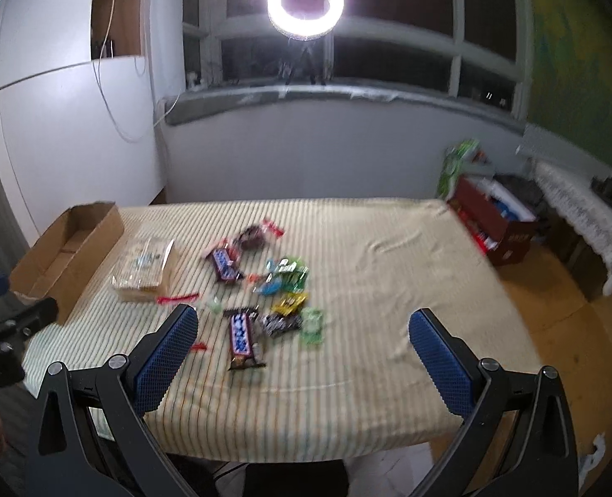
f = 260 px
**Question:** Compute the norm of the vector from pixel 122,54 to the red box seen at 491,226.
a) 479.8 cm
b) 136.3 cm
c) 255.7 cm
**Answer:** b

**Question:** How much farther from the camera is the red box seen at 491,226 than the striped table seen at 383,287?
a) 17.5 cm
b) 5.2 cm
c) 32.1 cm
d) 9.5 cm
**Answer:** c

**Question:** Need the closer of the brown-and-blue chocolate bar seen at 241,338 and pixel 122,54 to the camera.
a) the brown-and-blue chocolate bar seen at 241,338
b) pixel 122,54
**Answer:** a

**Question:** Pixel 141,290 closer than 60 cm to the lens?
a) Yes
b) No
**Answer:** a

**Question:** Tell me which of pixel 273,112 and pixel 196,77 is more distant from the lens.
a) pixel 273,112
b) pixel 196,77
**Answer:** b

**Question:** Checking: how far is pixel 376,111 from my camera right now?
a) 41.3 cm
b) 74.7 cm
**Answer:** b

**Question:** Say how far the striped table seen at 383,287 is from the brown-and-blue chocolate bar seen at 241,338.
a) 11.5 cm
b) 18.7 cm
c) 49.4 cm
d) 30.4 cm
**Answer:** b

